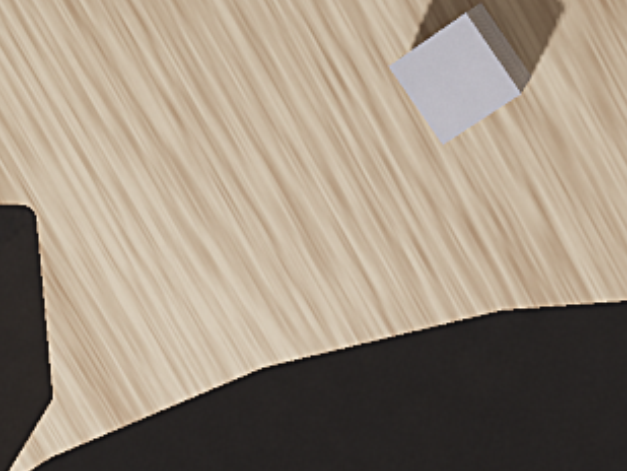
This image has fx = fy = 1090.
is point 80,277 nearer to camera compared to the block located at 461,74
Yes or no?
No
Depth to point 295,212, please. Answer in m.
Approximately 0.443m
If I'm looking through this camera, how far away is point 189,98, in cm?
Approximately 44.2cm
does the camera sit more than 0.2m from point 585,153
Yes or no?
Yes
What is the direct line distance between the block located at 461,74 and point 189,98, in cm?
Approximately 12.3cm
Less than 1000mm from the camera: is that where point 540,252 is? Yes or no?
Yes
